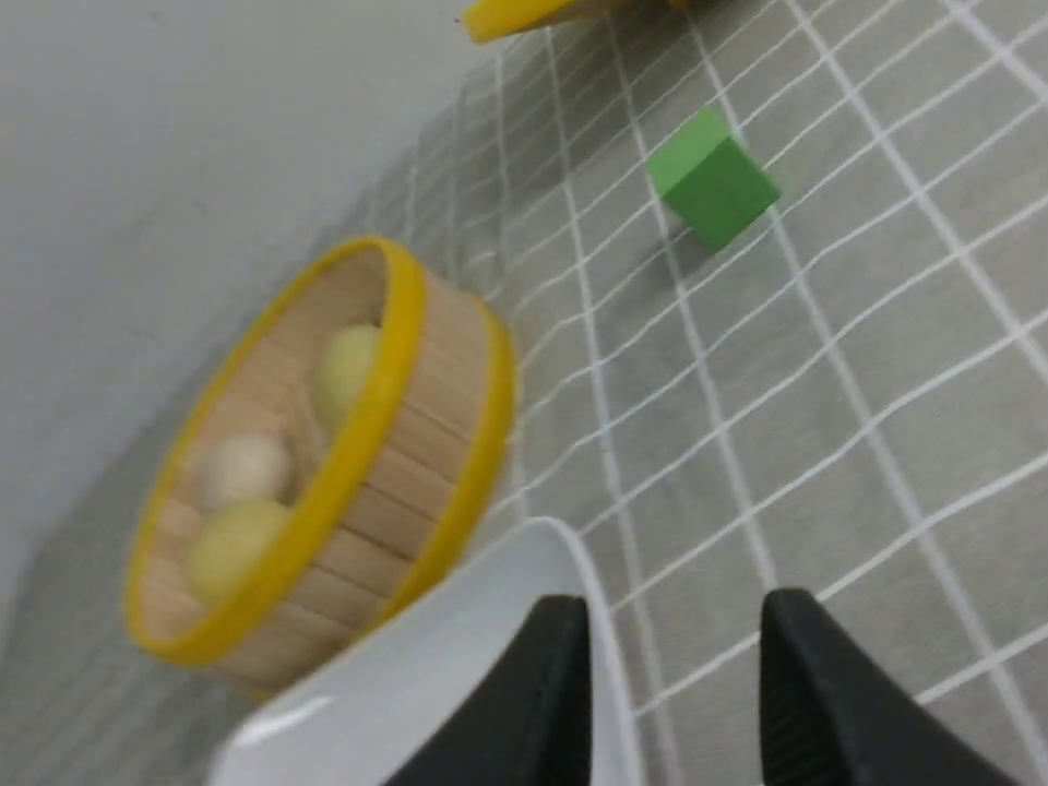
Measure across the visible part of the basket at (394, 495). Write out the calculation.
Physical span ≈ 19.7 cm
Edges: (202, 667), (454, 289)
Span in pixels = √((454 − 202)² + (667 − 289)²) = 454 px
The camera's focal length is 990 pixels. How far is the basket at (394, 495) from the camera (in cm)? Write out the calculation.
Distance = focal length × physical span ÷ span in pixels = 990 × 19.7 ÷ 454 = 43.0 cm
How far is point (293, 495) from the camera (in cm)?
51.9
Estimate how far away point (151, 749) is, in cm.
56.1
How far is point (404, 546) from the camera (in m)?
0.409
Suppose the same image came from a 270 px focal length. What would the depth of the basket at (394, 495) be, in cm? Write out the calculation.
Distance = focal length × physical span ÷ span in pixels = 270 × 19.7 ÷ 454 = 11.7 cm
